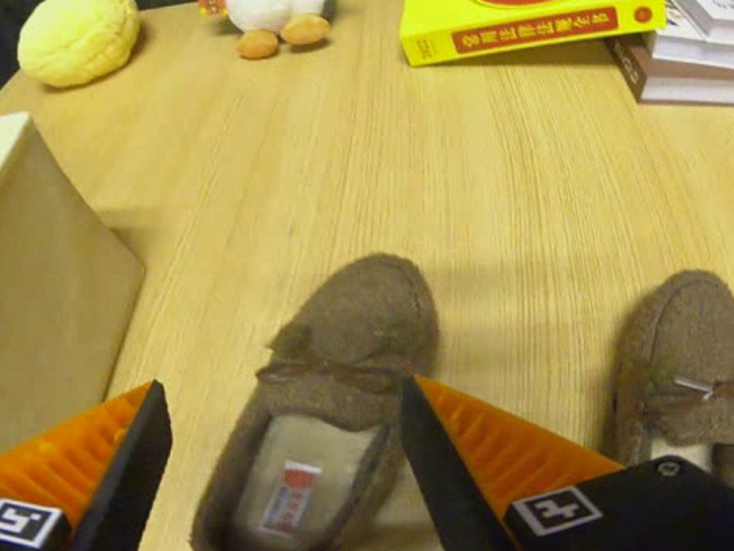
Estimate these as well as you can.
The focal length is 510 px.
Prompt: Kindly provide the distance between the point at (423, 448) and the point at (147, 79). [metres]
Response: It's about 0.567 m.

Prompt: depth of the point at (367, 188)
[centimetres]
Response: Estimated at 39.0 cm.

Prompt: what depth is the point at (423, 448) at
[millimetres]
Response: About 133 mm from the camera.

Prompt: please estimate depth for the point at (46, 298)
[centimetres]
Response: Looks like 24.5 cm.

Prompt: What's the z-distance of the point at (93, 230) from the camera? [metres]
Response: Maybe 0.288 m.

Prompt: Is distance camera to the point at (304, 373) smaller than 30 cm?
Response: Yes

